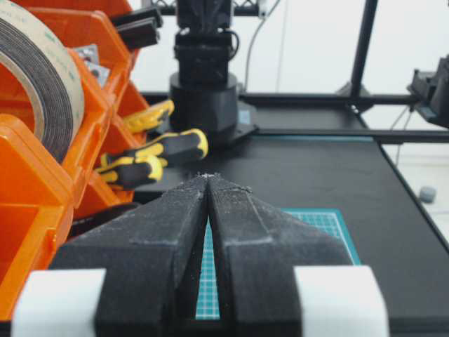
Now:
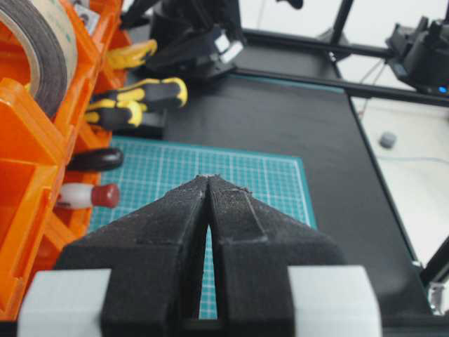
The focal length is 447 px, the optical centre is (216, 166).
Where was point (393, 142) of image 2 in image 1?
[433, 197]
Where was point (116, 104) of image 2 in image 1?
[135, 160]
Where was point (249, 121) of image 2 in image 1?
[278, 178]
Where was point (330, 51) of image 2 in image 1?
[352, 104]
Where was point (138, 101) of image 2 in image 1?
[157, 156]
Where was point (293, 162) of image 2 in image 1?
[331, 214]
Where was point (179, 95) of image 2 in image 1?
[199, 146]
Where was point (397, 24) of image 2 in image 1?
[416, 70]
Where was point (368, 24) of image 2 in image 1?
[386, 82]
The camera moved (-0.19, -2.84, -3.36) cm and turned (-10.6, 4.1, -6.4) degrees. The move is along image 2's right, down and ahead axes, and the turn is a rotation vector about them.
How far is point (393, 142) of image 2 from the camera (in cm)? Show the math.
Same point in image 1: (433, 197)
Lens distortion: small
With the camera's turn undone = (433, 197) rotated by (10.6, -4.1, 6.4) degrees = (395, 136)
Disparity in y = 136 − 142 = -6 px, too small to triangulate
Depth by eye ≈ 208.6 cm
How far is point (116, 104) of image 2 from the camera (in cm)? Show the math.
Same point in image 1: (135, 160)
Lens distortion: small
With the camera's turn undone = (135, 160) rotated by (10.6, -4.1, 6.4) degrees = (105, 64)
Disparity in y = 64 − 104 = -40 px
Pixels from centre = 64 − 166 = -102 px
Depth = (focal length × move down − pixels from centre × move ahead) ÷ disparity = (447 × (-2.84) − (-102) × (-3.36)) ÷ (-40) = (-1269.48 − 342.72) ÷ (-40) = -1612.2 ÷ (-40) = 40.3 cm
